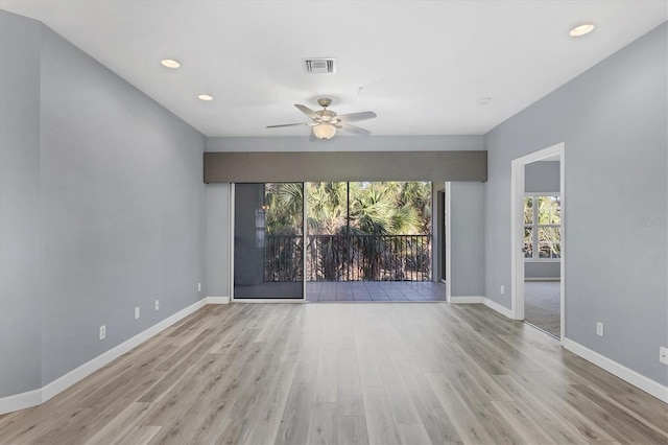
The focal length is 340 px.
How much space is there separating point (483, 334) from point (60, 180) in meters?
4.32

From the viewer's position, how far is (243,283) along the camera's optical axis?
557 cm

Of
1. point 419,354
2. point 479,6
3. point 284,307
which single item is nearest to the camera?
point 479,6

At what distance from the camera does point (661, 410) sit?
2307mm

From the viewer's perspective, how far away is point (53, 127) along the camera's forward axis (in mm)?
2529

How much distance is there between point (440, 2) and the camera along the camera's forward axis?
7.23 ft

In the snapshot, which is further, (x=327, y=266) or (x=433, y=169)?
(x=327, y=266)

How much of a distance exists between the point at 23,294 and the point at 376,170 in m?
4.36

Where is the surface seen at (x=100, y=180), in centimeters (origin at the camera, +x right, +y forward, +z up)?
(-210, 306, 38)

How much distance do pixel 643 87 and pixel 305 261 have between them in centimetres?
442

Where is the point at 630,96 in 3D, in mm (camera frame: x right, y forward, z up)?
(2393, 2742, 1013)

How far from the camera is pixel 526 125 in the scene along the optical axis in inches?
165

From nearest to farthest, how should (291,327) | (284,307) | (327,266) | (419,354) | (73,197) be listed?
(73,197) → (419,354) → (291,327) → (284,307) → (327,266)

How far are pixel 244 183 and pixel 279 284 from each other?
5.73ft

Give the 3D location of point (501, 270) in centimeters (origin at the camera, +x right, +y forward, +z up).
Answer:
(240, 487, -68)

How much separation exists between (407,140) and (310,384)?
4.05 m

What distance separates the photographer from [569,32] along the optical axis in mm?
2551

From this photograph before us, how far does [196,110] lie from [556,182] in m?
7.40

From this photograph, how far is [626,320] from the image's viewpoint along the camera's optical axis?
9.02 feet

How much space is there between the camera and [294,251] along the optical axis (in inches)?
218

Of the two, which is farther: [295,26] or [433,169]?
[433,169]

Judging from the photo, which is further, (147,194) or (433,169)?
(433,169)

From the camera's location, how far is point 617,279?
286cm
